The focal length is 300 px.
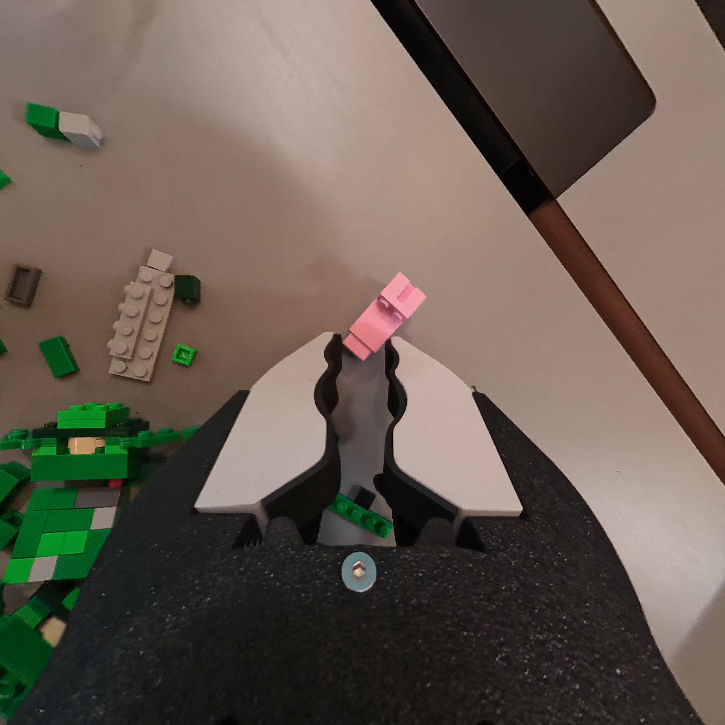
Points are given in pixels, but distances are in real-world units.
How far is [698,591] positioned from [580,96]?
301mm

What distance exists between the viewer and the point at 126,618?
0.155 ft

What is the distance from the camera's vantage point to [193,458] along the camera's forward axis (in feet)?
0.24

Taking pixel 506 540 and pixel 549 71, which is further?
pixel 549 71

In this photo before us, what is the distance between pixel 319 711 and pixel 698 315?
0.27 m

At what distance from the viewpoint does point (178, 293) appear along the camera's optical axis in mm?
129

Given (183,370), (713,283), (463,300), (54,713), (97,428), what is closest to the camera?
(54,713)

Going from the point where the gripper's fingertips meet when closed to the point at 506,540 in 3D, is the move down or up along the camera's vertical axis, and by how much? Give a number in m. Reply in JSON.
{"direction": "down", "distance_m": 0.043}

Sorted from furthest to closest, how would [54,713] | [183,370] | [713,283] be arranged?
[713,283] → [183,370] → [54,713]

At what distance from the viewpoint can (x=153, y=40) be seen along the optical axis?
0.14 metres

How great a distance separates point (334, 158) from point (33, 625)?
0.718ft

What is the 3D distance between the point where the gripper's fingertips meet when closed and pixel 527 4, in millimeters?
208

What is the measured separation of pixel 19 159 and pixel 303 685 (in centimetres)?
20.4

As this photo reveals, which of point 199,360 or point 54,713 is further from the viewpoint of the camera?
point 199,360

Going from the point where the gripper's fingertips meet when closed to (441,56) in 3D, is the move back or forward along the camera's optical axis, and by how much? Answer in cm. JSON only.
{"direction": "forward", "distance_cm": 1.9}

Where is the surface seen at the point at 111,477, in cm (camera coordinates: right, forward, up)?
(-9.7, 11.8, -4.4)

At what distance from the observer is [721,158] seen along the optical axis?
18.9 cm

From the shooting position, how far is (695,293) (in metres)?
0.18

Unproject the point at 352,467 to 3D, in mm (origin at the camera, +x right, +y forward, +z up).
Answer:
(-5, 150, -52)

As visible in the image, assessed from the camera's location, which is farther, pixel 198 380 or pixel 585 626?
pixel 198 380

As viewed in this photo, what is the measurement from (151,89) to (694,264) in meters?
0.31

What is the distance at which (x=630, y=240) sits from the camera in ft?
0.58

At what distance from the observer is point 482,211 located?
0.16m

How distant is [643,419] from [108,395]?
0.28 meters

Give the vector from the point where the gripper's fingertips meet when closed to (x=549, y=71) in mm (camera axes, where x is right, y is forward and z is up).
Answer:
(103, 26, 152)

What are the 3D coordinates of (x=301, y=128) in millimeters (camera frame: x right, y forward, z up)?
(-30, 146, 113)

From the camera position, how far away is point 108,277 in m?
0.13
